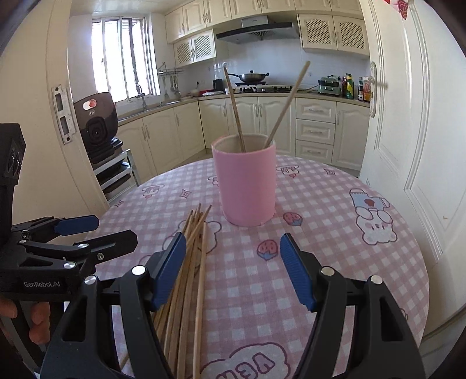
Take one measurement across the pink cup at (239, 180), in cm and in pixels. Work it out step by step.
Physical size ≈ 7.3 cm
Edges: (218, 184), (276, 176)
Apparent size = √((276 − 218)² + (184 − 176)²) = 59 px
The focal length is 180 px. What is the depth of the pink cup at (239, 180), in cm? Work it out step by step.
Distance = focal length × physical size ÷ apparent size = 180 × 7.3 ÷ 59 = 22.3 cm
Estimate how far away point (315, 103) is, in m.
1.42
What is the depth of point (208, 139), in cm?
229.1
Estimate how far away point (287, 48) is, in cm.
159.2
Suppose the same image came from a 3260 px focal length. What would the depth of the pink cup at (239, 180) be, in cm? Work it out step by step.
Distance = focal length × physical size ÷ apparent size = 3260 × 7.3 ÷ 59 = 403.4 cm
